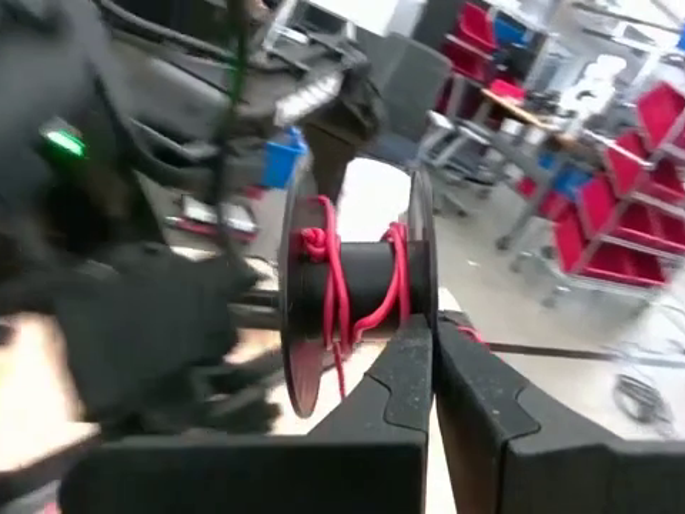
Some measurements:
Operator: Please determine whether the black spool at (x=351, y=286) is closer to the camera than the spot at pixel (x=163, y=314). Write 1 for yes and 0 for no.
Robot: 1
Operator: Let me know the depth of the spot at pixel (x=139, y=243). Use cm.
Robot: 20 cm
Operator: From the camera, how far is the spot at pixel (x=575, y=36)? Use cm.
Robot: 500 cm
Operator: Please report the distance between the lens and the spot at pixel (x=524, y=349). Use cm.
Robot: 252 cm
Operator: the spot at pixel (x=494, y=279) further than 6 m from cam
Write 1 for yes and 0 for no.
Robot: 0
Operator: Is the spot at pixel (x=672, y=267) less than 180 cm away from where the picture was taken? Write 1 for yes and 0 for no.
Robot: 0
